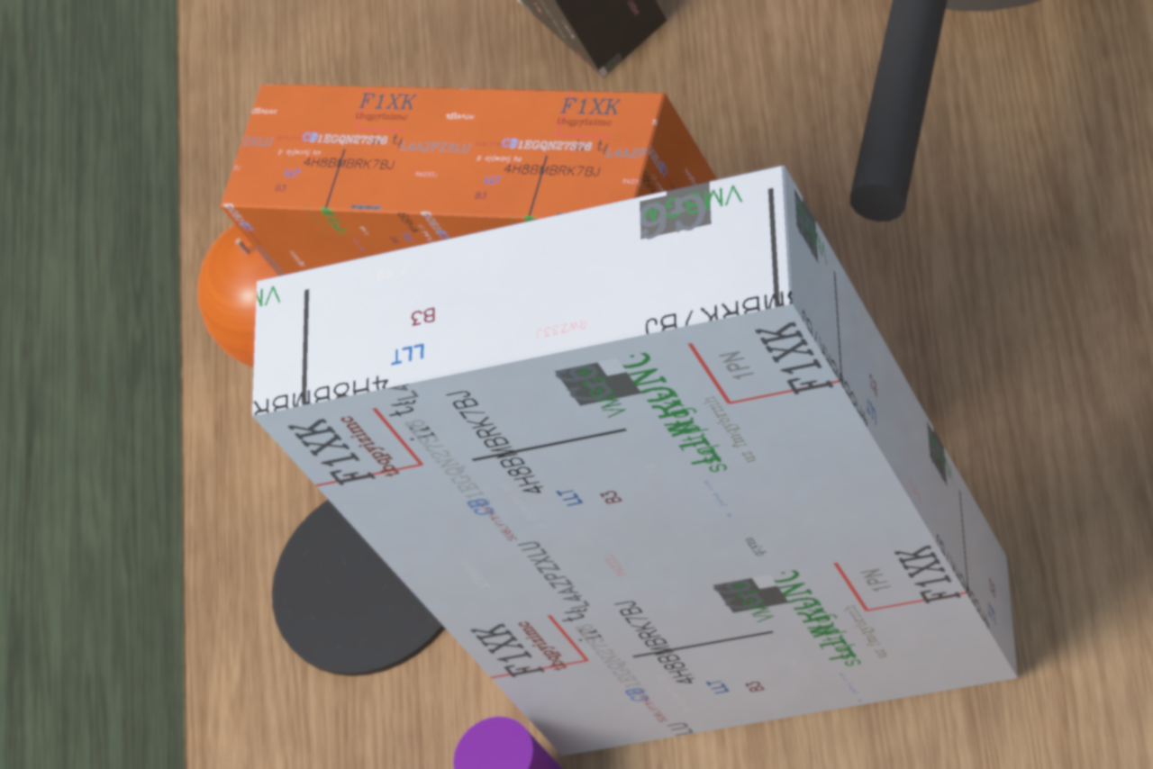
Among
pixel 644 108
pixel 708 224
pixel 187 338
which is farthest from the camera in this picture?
pixel 187 338

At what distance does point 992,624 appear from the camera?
1.310m

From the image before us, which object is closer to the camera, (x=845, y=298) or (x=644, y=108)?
(x=845, y=298)

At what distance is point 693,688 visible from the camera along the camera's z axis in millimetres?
1341

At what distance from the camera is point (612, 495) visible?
120.5cm

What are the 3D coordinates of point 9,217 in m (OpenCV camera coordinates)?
(-0.379, -0.112, 2.287)

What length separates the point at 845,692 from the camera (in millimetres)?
1346

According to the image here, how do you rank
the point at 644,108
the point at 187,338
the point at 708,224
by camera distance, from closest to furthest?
the point at 708,224 → the point at 644,108 → the point at 187,338

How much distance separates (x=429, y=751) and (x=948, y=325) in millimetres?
279

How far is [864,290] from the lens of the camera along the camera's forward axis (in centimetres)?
145.1

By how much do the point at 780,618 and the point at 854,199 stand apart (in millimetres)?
168

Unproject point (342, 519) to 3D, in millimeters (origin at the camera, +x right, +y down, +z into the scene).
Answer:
(-101, 58, 1484)

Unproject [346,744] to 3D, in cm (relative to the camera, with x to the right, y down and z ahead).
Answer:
(-9.6, 15.1, 143.3)

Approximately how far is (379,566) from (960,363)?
26.3 centimetres

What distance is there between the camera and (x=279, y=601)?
1475mm

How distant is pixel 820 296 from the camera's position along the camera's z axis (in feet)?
3.732

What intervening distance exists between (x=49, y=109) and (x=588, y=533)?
1.251 metres

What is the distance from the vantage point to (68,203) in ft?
7.831

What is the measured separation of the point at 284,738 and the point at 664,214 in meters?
0.405

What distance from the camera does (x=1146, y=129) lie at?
4.724 ft

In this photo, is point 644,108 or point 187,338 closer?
point 644,108

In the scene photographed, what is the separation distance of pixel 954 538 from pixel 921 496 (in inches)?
1.87
